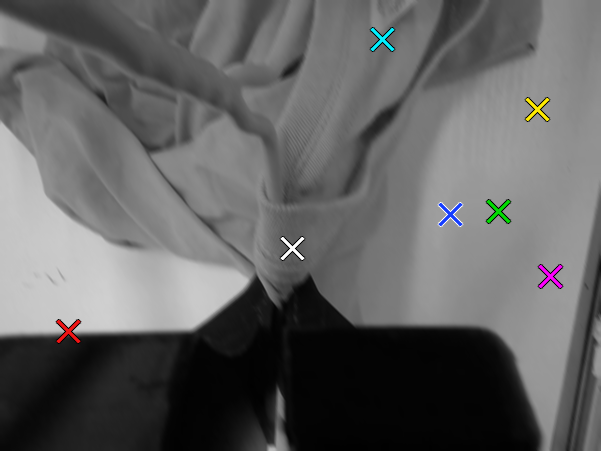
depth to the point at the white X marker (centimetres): 10.8
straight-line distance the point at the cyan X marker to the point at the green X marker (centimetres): 14.4
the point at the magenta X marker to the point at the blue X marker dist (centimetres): 7.6
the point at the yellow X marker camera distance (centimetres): 23.2
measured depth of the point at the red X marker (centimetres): 39.9
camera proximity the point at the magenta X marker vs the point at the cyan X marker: point at the cyan X marker
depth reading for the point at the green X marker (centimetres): 24.8
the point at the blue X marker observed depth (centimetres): 25.8
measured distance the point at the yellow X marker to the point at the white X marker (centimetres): 21.2
